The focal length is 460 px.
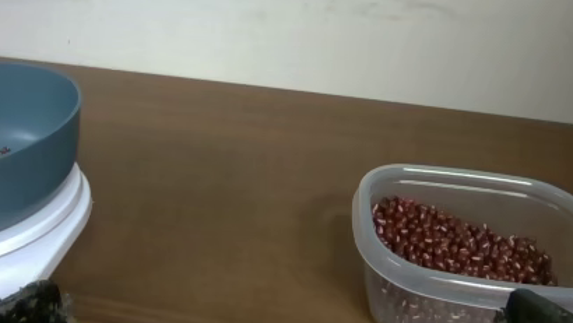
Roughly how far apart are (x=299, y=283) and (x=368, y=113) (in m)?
0.310

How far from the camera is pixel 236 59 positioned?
613 mm

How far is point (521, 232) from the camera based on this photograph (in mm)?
338

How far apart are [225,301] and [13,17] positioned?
0.537 metres

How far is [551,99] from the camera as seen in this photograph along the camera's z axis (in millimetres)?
599

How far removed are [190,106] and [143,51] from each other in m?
0.132

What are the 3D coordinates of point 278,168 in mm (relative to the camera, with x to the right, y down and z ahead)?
(-8, 7, 457)

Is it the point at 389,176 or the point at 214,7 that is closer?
the point at 389,176

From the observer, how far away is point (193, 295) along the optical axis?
31.4 cm

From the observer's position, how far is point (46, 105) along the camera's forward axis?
0.361 meters

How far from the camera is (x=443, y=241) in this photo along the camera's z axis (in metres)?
0.313

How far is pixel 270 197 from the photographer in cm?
41.5

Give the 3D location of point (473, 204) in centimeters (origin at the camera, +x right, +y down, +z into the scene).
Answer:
(13.8, 3.2, 33.7)

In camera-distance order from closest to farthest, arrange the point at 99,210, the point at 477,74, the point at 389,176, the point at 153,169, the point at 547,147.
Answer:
1. the point at 389,176
2. the point at 99,210
3. the point at 153,169
4. the point at 547,147
5. the point at 477,74

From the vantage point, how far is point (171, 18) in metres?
0.593

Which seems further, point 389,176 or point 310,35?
point 310,35

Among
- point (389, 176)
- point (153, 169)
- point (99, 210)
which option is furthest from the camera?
point (153, 169)

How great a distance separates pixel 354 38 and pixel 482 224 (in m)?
0.324

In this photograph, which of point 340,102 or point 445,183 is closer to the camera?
point 445,183

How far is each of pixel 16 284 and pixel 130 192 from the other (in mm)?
134

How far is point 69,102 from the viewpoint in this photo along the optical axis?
1.113 feet

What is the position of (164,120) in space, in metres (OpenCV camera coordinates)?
(-0.140, -0.047, 0.519)

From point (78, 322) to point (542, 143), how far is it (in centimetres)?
53.8
